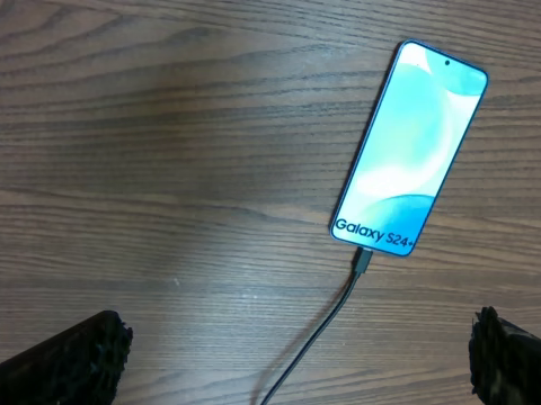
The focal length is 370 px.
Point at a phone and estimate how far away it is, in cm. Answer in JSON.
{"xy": [434, 88], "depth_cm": 27.4}
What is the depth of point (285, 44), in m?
0.257
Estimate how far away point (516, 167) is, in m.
0.314
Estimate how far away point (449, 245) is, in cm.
32.9
